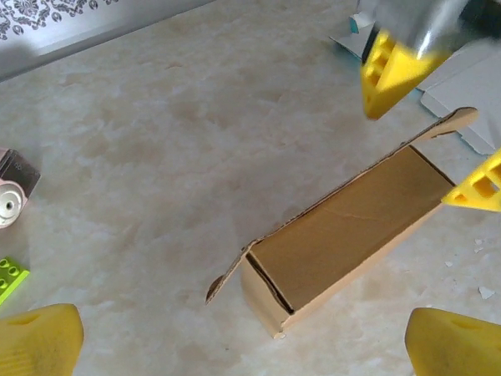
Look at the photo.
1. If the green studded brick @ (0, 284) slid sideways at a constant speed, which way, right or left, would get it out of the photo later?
Right.
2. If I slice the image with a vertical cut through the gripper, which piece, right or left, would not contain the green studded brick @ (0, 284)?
Right.
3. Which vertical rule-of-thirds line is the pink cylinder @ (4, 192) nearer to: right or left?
Left.
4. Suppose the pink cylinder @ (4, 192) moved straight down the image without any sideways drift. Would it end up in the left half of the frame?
Yes.
